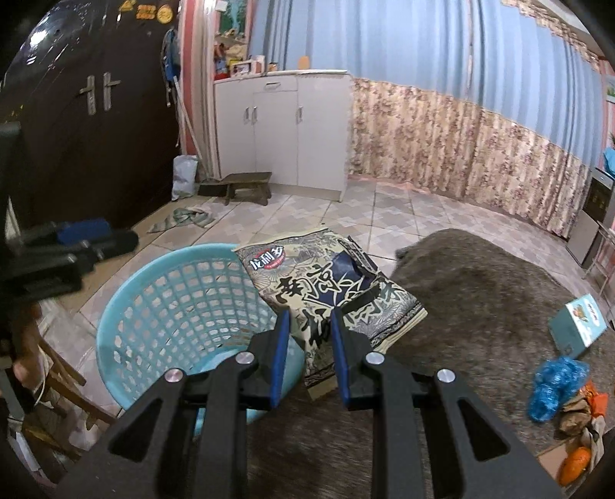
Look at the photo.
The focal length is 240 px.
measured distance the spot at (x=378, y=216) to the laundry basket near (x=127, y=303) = 147.9 centimetres
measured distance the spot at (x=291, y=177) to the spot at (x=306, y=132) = 35.6 centimetres
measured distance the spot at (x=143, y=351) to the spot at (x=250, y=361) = 30.4 centimetres
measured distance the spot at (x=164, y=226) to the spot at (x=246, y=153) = 79.2 centimetres
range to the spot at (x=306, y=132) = 142.4 centimetres
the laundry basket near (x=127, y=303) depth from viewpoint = 24.4 centimetres
